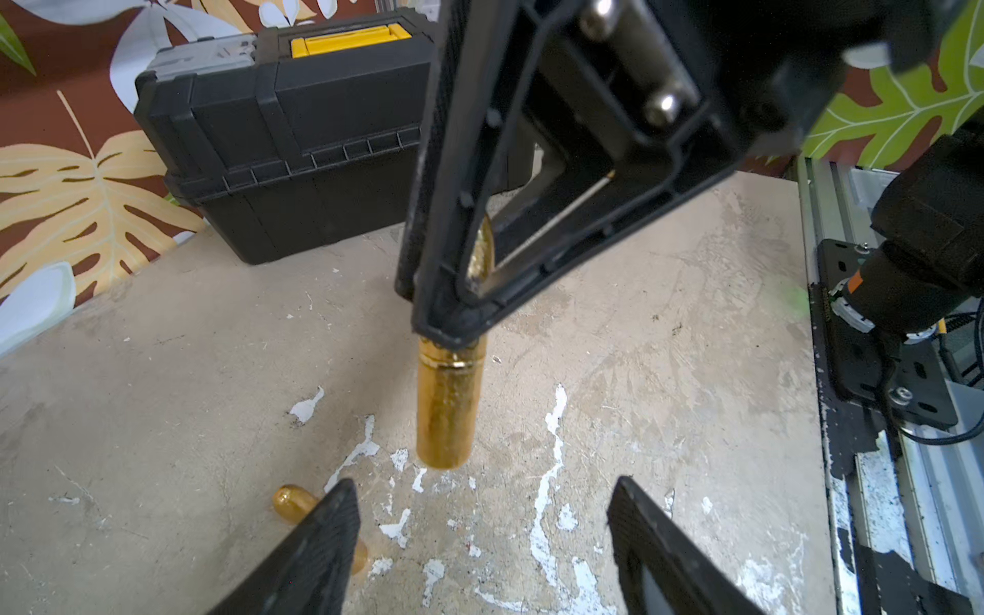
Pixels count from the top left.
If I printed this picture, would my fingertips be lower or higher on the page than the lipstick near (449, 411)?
lower
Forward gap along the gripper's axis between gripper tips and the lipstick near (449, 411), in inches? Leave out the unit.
0.5
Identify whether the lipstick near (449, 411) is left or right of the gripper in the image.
left
